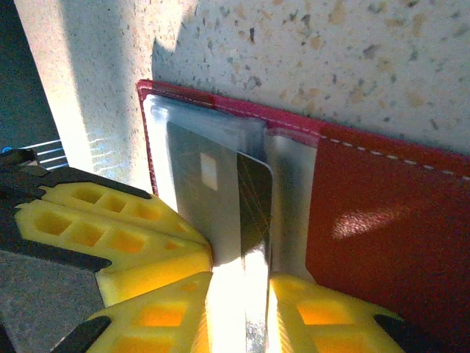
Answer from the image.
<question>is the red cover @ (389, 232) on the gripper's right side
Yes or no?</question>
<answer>yes</answer>
